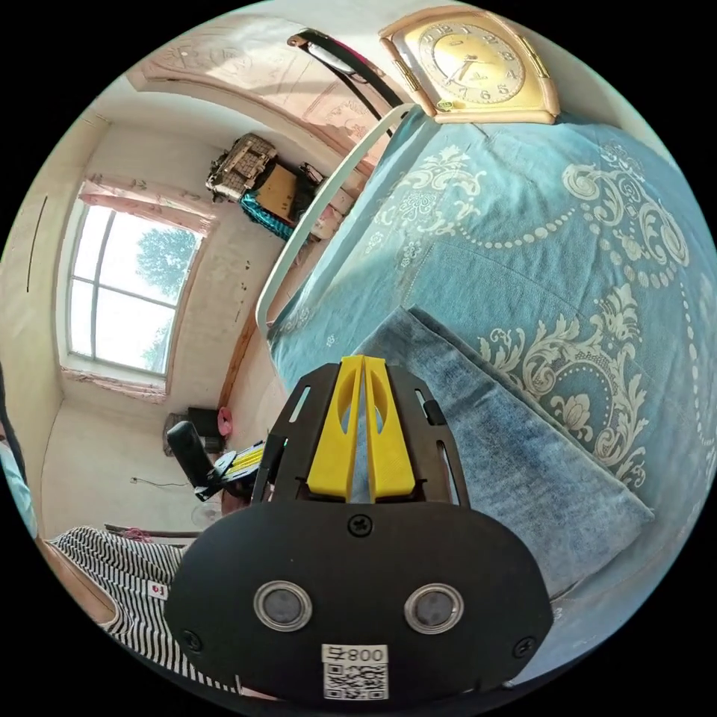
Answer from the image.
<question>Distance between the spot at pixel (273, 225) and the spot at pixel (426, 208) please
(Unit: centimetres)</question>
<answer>216.4 cm.</answer>
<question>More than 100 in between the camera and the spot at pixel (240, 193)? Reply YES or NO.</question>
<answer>NO.</answer>
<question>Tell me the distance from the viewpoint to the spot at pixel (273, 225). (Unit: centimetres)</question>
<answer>185.9 cm.</answer>
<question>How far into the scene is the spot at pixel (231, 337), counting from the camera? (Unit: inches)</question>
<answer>121.9 in.</answer>
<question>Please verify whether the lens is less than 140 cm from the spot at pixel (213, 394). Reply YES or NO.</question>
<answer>NO.</answer>
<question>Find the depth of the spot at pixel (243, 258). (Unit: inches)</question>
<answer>96.4 in.</answer>
